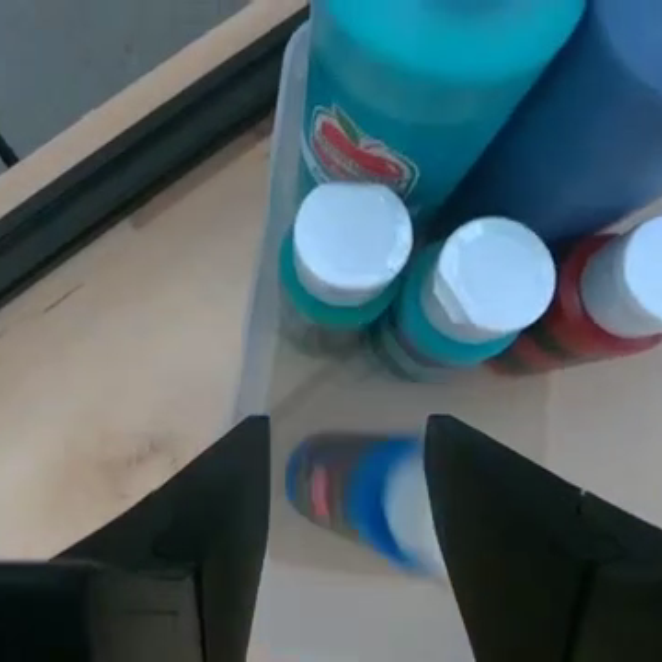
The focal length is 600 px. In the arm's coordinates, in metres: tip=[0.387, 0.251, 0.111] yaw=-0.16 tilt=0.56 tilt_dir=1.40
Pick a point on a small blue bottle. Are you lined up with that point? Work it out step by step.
Small blue bottle: at (353, 495)
Spot straight below the gripper: (335, 452)
Error right in the picture ≈ 0.004 m
Error up in the picture ≈ -0.013 m
Picture right, in the arm's axes = (cos(yaw), sin(yaw)) = (cos(-0.16), sin(-0.16)) = (0.987, -0.159)
Picture up, in the arm's axes = (-sin(yaw), cos(yaw)) = (0.159, 0.987)
Move = error right × picture right + error up × picture up = 0.004 × (0.987, -0.159) + (-0.013) × (0.159, 0.987) = (0.002, -0.013) m
Goal = tip + move = (0.387, 0.251) + (0.002, -0.013) = (0.389, 0.238) m
Length of the move = √(0.002² + (-0.013)²) = 0.013 m
Lined up (within 0.02 m)? 0.013 < 0.02, so yes
